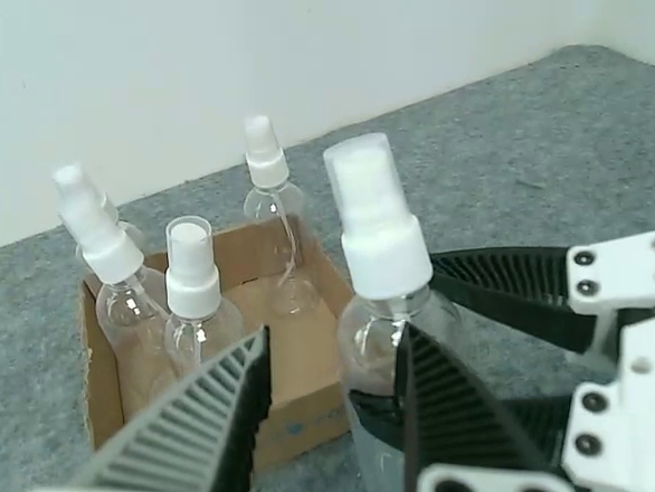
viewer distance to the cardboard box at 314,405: 27.4 cm
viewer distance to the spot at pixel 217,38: 46.4 cm
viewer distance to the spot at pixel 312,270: 37.1 cm
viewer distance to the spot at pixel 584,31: 64.9 cm
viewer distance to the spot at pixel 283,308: 37.2 cm
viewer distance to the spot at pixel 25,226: 48.0 cm
